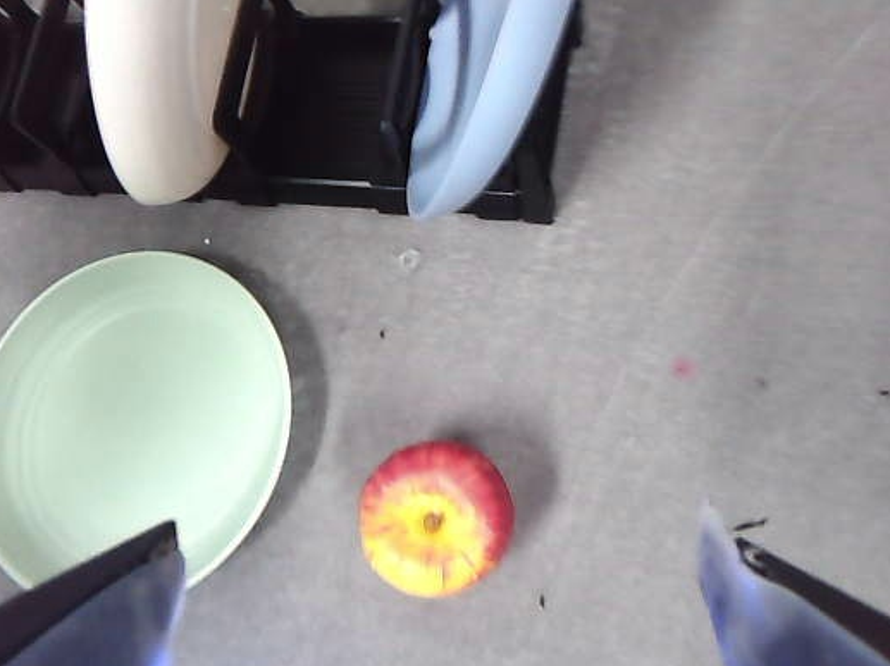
Query: Say how far the tool tip is from the rack seen at [321, 124].
Result: It's 38.2 centimeters.
Query: Determine whether the green plate seen at [133, 405] is within 20 centimeters of the end-effector fingertips. Answer yes or no.
Result: no
Query: Forward distance along the gripper's pointing direction, fingertips to the apple seen at [436, 503]?
Result: 18.0 centimeters.
